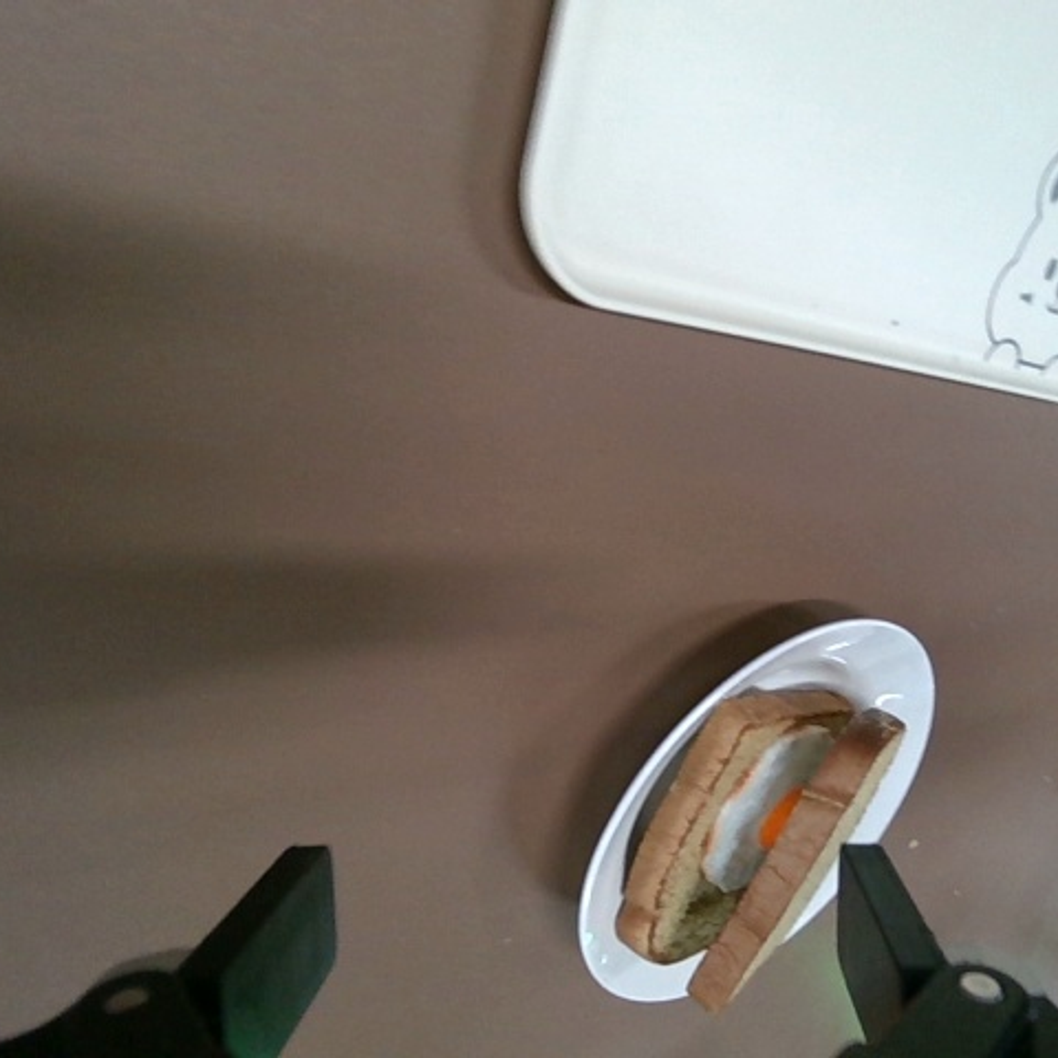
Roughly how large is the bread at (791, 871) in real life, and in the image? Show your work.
Physical size ≈ 14.7 cm
Edges: (709, 1007), (886, 715)
Size in the image = √((886 − 709)² + (1007 − 715)²) = 341 px
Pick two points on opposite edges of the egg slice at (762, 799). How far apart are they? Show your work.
Physical size ≈ 8.1 cm
Edges: (714, 882), (805, 728)
Size in the image = √((805 − 714)² + (882 − 728)²) = 179 px
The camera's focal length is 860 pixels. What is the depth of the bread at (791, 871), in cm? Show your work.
Distance = focal length × physical size ÷ size in the image = 860 × 14.7 ÷ 341 = 37.1 cm
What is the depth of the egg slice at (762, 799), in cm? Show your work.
Distance = focal length × physical size ÷ size in the image = 860 × 8.1 ÷ 179 = 38.9 cm
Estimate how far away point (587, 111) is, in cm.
24.1
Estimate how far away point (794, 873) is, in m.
0.35
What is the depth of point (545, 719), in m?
0.34
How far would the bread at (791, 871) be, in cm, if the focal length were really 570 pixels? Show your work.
Distance = focal length × physical size ÷ size in the image = 570 × 14.7 ÷ 341 = 24.6 cm
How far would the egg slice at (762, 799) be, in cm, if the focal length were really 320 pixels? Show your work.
Distance = focal length × physical size ÷ size in the image = 320 × 8.1 ÷ 179 = 14.5 cm
